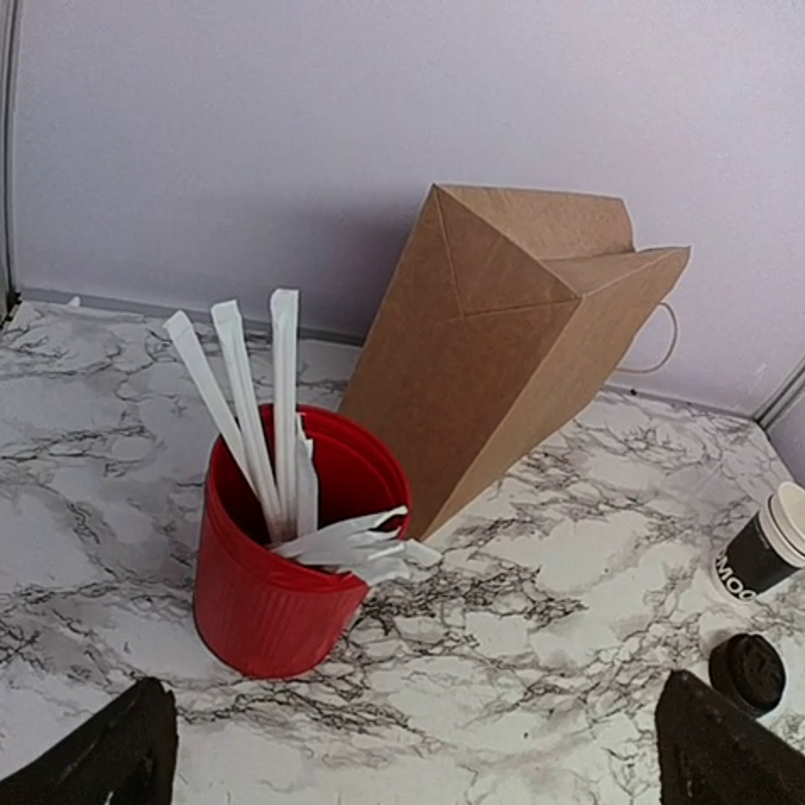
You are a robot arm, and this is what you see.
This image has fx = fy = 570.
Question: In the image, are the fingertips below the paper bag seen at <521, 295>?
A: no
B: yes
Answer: B: yes

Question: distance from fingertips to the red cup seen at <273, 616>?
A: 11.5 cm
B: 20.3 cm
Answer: B: 20.3 cm

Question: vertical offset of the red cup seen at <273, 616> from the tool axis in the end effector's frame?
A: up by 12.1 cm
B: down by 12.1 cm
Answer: B: down by 12.1 cm

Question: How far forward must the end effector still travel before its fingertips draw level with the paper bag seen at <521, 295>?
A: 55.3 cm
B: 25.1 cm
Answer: B: 25.1 cm

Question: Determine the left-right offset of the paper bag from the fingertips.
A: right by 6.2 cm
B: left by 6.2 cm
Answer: A: right by 6.2 cm

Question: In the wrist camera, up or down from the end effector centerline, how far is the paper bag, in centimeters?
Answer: up by 1.9 cm

